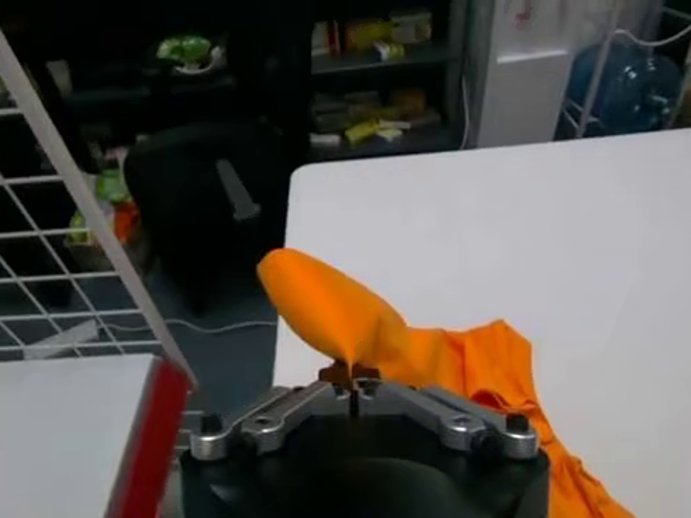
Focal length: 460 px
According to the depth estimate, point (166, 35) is 1.7 meters from the camera.
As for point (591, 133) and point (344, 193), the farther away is point (591, 133).
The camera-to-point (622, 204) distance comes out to 0.5 meters.
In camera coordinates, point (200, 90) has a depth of 1.6 meters.
